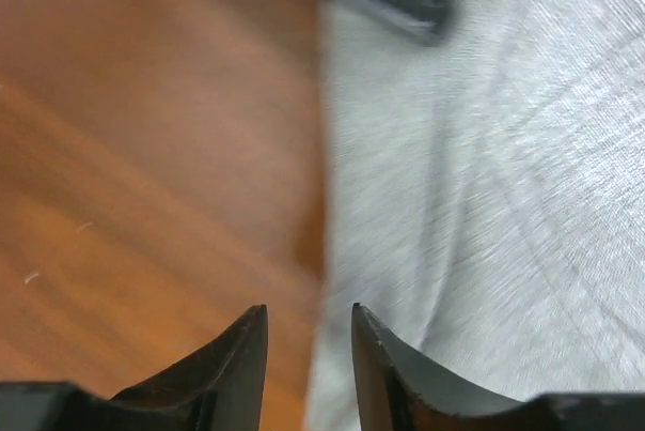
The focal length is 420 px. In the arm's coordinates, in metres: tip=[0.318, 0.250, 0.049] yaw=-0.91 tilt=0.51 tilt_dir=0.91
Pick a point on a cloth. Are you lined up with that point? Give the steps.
Cloth: at (487, 227)
Spot straight below the gripper: (320, 273)
Gap right in the image ≈ 0.065 m
Gap up in the image ≈ 0.024 m
Image right, in the arm's axes = (cos(yaw), sin(yaw)) = (cos(-0.91), sin(-0.91)) = (0.614, -0.790)
Image up, in the arm's axes = (-sin(yaw), cos(yaw)) = (0.790, 0.614)
Move = gap right · image right + gap up · image up = 0.065 · (0.614, -0.790) + 0.024 · (0.790, 0.614) = (0.059, -0.037) m
New position = tip + move = (0.318, 0.250) + (0.059, -0.037) = (0.377, 0.213) m
Distance to move = √(0.059² + (-0.037)²) = 0.070 m
Lined up (within 0.02 m)? 0.070 ≥ 0.02, so no
